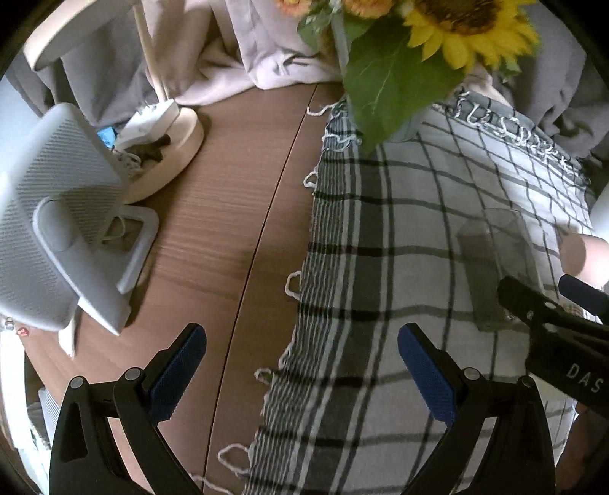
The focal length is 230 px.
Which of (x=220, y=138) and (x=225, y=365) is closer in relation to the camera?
(x=225, y=365)

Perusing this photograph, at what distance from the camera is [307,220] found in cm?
21.2

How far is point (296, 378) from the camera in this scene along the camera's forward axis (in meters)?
0.16

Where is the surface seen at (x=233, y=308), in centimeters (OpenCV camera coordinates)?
(-5.7, 4.2, 18.6)

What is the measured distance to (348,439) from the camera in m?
0.13

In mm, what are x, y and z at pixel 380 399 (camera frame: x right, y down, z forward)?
(58, 105, 145)

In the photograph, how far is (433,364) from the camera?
0.07 m

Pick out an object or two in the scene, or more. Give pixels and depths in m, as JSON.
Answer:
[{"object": "round tray", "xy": [167, 152], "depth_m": 0.229}, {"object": "wooden table", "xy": [228, 229], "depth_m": 0.217}]

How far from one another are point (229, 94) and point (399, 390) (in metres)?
0.47

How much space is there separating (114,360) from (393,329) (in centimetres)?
27.3

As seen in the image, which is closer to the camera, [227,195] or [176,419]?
[176,419]

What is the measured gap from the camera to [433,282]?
174mm

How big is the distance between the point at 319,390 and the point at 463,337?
0.415 ft

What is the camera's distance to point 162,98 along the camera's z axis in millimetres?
266

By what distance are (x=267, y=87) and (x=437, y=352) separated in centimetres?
42.6

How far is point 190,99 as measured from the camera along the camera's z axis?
0.31 metres

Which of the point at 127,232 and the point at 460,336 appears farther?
the point at 127,232

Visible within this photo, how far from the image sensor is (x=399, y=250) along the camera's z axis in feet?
0.61
